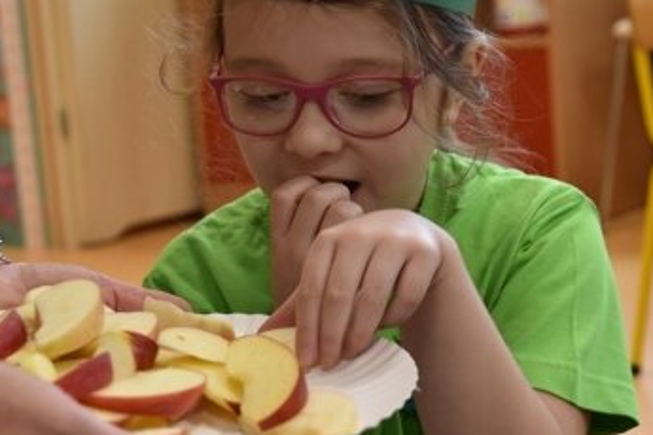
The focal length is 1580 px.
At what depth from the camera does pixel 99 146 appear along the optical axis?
424 centimetres

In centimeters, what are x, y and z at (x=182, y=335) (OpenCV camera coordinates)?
(-8, 7, 88)

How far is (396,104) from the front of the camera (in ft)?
3.39

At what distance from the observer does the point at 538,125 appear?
4.03 metres

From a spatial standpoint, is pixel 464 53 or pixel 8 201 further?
pixel 8 201

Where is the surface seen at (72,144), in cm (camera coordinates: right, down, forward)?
(-68, -20, 420)

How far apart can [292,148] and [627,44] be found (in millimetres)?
3173

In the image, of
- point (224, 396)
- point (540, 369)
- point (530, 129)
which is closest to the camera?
point (224, 396)

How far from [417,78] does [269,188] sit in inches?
5.1

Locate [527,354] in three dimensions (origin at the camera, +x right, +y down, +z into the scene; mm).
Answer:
(129, 89, 1035)

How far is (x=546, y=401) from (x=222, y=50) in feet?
1.13

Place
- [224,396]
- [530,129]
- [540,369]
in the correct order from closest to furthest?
[224,396], [540,369], [530,129]

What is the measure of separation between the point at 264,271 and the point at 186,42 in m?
0.24

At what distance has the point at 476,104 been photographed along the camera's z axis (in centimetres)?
114

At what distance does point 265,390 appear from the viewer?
803 millimetres

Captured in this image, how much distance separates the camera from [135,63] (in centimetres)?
435

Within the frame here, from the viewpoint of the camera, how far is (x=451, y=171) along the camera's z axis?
114 centimetres

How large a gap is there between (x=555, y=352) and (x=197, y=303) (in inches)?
10.3

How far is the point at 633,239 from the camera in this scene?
3812mm

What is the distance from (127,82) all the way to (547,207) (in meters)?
3.33

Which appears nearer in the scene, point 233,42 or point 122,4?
point 233,42

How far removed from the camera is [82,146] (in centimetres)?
420

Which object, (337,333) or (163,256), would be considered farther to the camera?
(163,256)
